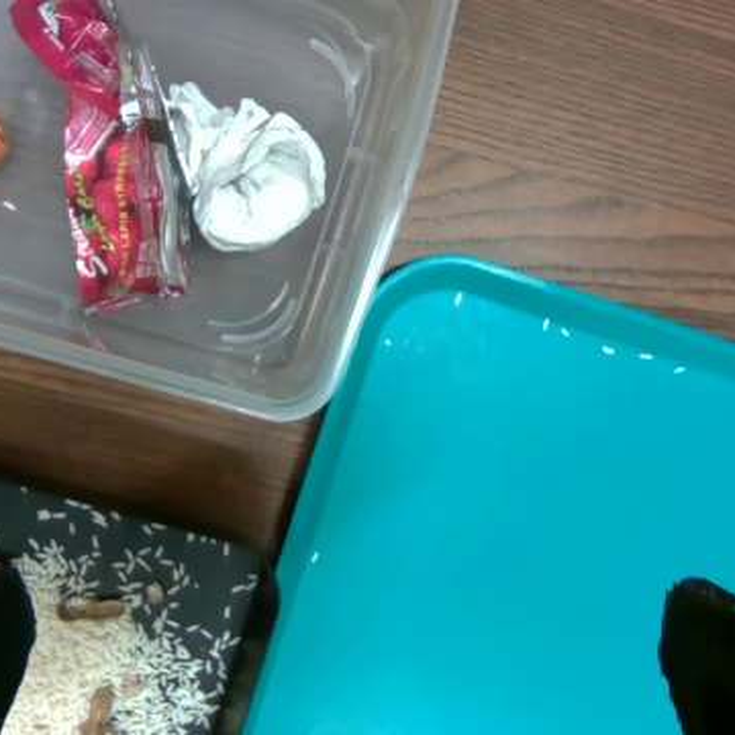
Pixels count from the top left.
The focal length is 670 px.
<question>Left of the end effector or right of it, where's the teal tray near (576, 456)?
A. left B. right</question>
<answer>B</answer>
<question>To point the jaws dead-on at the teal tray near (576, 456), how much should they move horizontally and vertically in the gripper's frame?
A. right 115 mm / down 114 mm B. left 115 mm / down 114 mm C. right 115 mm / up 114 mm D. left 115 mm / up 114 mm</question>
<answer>A</answer>
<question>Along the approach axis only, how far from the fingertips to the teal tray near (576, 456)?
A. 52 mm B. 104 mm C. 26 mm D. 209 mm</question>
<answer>D</answer>
